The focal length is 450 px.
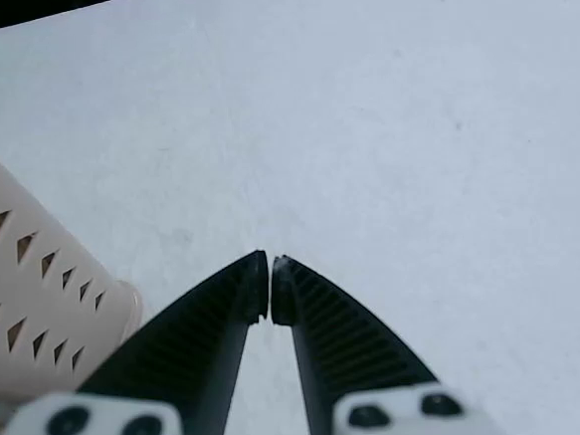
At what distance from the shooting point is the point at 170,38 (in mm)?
358

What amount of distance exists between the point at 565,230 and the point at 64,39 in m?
0.39

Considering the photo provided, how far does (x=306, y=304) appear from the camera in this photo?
0.375ft

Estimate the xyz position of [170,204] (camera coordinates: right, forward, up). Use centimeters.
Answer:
(-7.7, 29.1, 0.8)

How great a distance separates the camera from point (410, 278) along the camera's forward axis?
0.856ft

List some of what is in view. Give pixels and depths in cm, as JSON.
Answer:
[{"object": "basket", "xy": [41, 301], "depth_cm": 16.8}]

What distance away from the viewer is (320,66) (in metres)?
0.34

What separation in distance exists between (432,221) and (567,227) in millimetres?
77

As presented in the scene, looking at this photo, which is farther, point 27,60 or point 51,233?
point 27,60

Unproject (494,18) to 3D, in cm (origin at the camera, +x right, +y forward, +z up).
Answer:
(15.8, 34.8, 15.4)

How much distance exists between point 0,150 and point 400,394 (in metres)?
0.34

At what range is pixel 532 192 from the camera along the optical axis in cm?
28.1

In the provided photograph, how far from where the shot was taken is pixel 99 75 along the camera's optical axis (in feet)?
1.13

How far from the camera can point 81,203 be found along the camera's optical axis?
0.969 ft

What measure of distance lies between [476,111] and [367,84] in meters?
0.08

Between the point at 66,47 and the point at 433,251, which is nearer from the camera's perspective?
the point at 433,251

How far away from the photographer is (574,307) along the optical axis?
248mm

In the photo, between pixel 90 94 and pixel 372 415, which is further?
pixel 90 94
